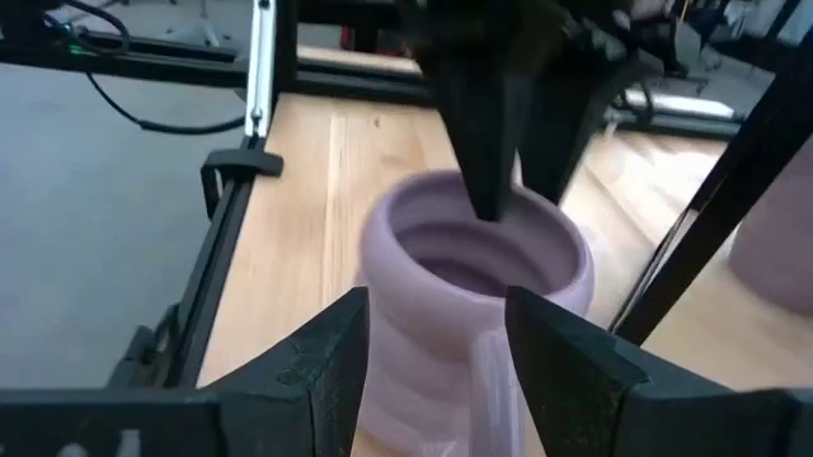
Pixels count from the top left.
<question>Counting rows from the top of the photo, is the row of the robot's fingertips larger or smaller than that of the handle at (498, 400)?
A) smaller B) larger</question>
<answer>A</answer>
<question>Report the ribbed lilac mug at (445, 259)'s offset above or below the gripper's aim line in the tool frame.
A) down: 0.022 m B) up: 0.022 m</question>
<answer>A</answer>
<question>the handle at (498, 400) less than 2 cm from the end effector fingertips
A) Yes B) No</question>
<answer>B</answer>
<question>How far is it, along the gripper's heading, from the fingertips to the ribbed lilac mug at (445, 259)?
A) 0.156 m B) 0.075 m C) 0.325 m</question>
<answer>B</answer>
